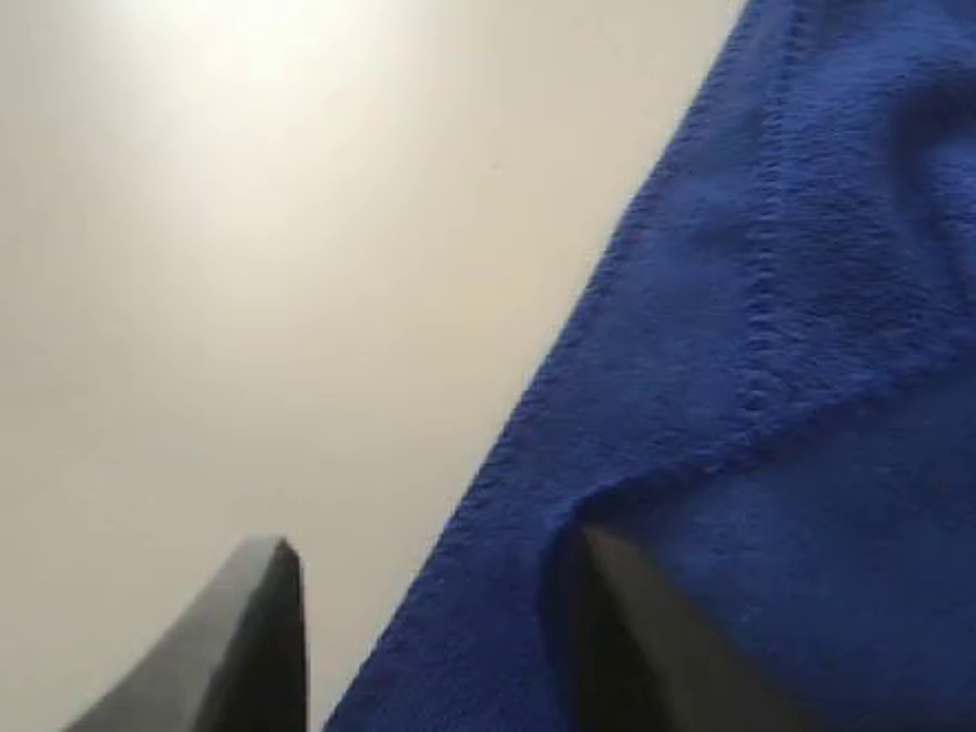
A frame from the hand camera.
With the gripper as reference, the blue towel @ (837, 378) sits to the right.
